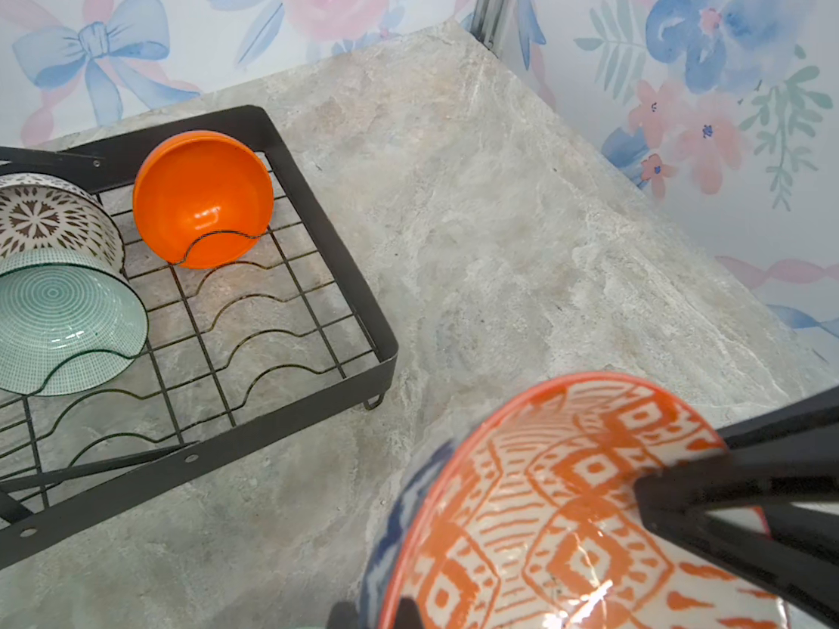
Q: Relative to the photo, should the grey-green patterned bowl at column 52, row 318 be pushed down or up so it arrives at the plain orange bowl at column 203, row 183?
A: Up.
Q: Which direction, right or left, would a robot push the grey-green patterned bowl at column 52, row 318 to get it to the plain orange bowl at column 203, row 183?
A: Right.
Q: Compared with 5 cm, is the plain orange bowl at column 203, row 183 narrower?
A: No.
